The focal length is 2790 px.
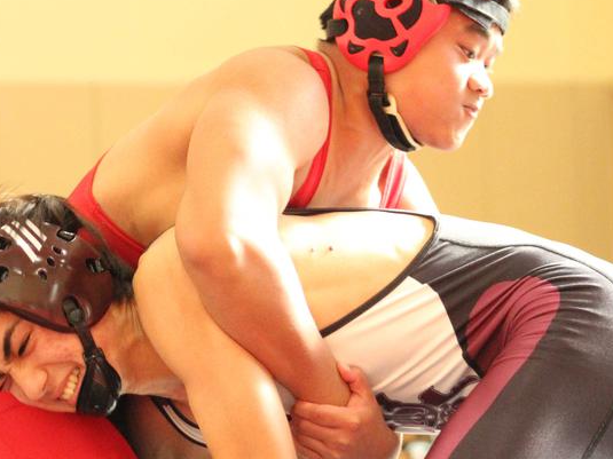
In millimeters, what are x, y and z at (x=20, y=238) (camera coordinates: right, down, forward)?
(-445, 14, 4327)

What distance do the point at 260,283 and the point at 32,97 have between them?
47.3 ft

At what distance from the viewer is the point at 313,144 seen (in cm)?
454

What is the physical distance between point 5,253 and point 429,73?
0.81 metres

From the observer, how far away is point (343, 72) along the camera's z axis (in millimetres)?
4823

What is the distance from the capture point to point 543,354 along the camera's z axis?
12.5 feet

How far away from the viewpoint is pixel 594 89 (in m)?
19.8

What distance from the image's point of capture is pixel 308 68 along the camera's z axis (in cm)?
464

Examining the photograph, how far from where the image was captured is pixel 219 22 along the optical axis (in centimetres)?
1878

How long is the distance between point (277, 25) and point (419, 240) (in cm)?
1480

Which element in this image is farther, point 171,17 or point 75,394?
point 171,17

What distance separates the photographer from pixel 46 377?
427 cm

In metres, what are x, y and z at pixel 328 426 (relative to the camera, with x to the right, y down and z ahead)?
(0.03, 0.29, 4.11)

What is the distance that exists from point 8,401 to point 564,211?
15373 mm

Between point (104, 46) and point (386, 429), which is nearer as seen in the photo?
point (386, 429)

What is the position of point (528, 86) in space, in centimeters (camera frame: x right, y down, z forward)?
(156, -100, 1960)

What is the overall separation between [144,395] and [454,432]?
1.03 meters

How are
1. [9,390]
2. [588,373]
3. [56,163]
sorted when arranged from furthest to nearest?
[56,163], [9,390], [588,373]

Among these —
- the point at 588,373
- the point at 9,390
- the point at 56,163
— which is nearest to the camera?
the point at 588,373

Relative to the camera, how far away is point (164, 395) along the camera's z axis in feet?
14.8

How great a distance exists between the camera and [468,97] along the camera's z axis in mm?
4648

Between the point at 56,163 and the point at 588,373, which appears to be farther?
the point at 56,163

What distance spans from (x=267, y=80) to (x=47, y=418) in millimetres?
684
